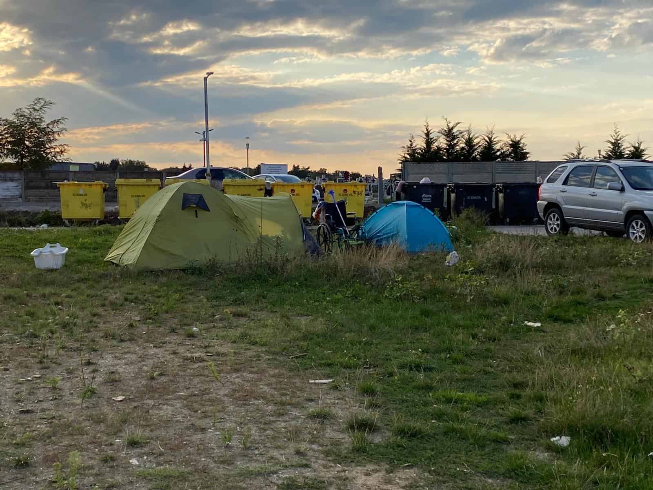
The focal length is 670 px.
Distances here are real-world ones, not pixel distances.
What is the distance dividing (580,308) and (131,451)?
6072mm

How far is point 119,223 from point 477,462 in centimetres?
1854

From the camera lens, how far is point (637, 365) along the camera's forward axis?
18.2 ft

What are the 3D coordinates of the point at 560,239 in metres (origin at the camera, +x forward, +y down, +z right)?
(14.98, -0.11, 5.24)

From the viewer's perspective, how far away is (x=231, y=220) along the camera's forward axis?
12.1 m

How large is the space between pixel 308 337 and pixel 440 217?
14331 millimetres

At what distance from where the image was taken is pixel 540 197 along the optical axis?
16.9m

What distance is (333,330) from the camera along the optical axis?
7.30 metres

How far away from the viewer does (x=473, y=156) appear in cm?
4184

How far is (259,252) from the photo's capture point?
11617 millimetres

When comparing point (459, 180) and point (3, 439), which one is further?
point (459, 180)

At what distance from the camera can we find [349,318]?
7.83 meters

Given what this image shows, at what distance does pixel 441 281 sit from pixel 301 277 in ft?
7.23

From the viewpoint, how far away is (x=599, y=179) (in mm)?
15305

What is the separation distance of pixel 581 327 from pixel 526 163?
100 feet

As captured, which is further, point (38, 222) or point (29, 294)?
point (38, 222)

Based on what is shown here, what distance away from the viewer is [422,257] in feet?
38.9

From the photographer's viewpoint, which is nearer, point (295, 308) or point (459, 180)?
point (295, 308)

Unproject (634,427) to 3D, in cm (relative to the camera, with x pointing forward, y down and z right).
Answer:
(426, 116, 197)

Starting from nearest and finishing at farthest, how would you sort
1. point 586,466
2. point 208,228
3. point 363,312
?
point 586,466
point 363,312
point 208,228

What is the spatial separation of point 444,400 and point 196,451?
1.92 meters

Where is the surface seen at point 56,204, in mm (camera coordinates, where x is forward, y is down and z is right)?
(27391, -1666, -11076)

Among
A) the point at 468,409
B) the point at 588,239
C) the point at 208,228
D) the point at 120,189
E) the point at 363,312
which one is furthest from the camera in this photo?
the point at 120,189
